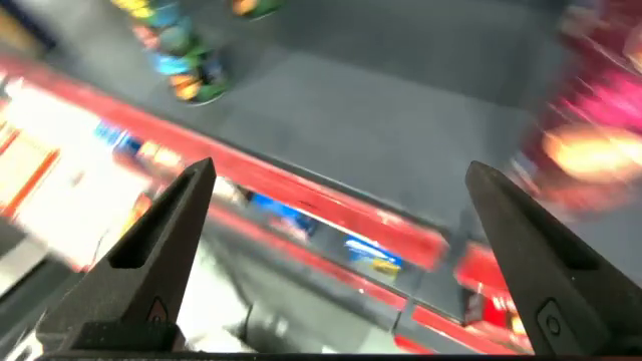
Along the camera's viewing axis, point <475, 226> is 278 millimetres out.
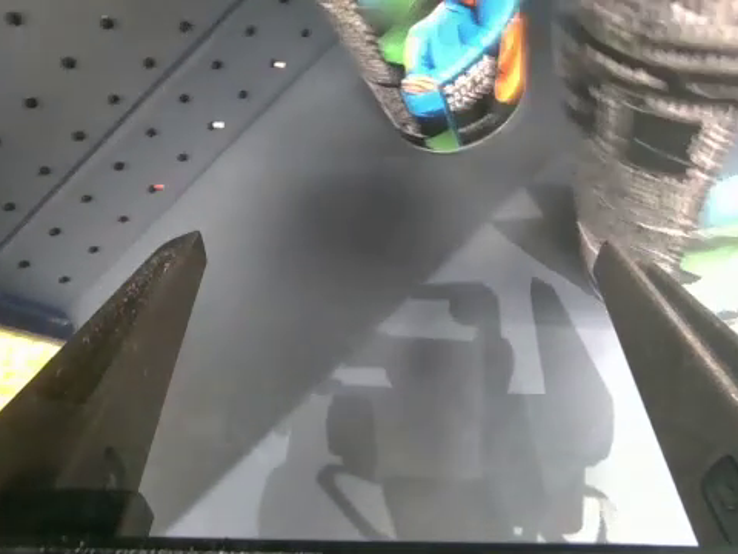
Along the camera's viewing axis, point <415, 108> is 215 millimetres out.
